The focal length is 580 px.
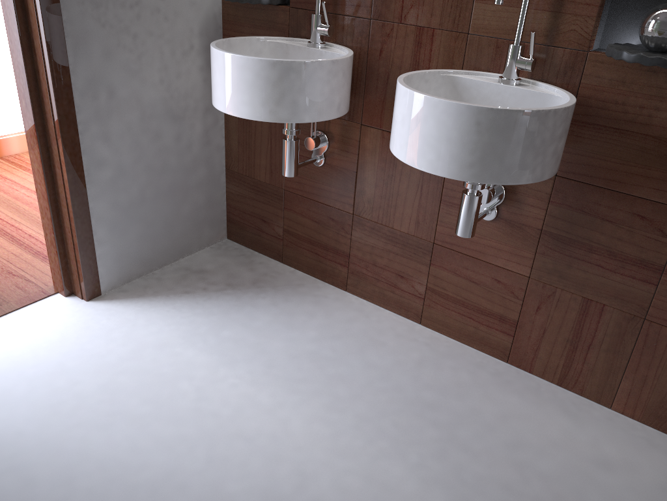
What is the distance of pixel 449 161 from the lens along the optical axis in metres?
1.26

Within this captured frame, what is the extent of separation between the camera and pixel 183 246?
228cm

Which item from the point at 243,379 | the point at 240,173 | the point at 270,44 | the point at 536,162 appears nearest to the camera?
the point at 536,162

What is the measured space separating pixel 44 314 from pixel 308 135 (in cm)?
107

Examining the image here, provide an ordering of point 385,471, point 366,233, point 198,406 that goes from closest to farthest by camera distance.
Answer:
1. point 385,471
2. point 198,406
3. point 366,233

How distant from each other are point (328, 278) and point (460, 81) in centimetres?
93

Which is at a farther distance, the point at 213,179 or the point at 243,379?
the point at 213,179

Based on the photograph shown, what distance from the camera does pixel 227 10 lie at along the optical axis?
2.04 meters

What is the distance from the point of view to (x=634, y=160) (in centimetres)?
142

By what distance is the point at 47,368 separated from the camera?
1.68 meters

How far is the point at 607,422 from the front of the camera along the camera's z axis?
1636mm

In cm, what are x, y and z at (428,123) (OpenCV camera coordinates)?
(21, -28, 126)

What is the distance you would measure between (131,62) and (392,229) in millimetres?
993

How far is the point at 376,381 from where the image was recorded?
1726 millimetres

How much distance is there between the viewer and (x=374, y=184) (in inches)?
75.4

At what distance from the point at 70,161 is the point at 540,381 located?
1.59 metres

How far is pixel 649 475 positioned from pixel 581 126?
906 millimetres

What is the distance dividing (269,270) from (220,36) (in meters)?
0.88

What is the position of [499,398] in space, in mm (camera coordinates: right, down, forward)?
(486, 434, 1693)

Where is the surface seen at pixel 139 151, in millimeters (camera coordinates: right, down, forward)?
(-661, -338, 1964)

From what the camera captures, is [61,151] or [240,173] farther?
[240,173]

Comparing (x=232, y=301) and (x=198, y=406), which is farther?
(x=232, y=301)

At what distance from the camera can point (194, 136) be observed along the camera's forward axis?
2.14 meters
